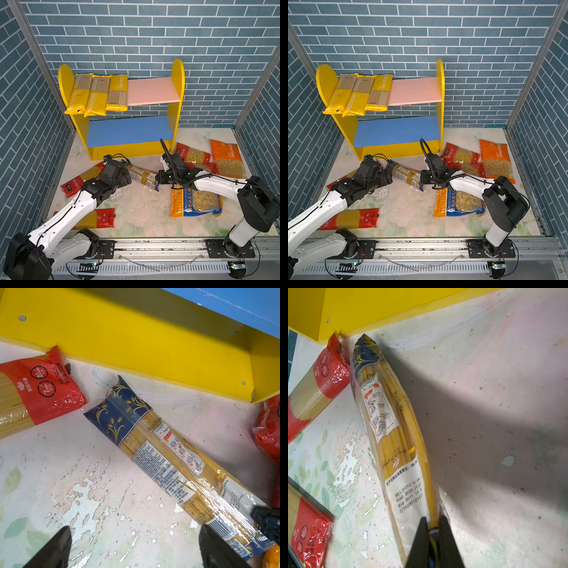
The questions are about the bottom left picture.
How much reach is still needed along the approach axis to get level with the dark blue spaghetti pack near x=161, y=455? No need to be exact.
11 centimeters
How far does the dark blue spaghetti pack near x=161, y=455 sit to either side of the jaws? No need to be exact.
4 centimeters to the right
